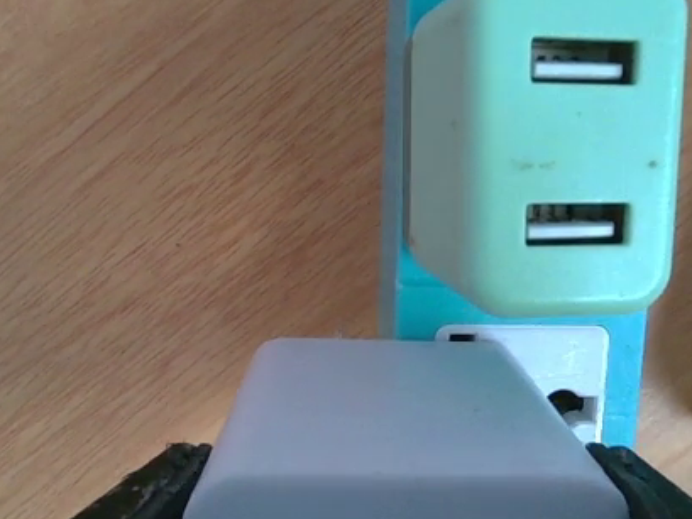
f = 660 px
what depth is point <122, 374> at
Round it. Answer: 0.15 meters
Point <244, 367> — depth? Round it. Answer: 0.15 meters
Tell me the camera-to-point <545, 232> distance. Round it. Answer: 0.07 meters
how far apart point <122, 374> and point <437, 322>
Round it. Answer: 0.07 meters
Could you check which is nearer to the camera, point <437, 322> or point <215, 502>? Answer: point <215, 502>
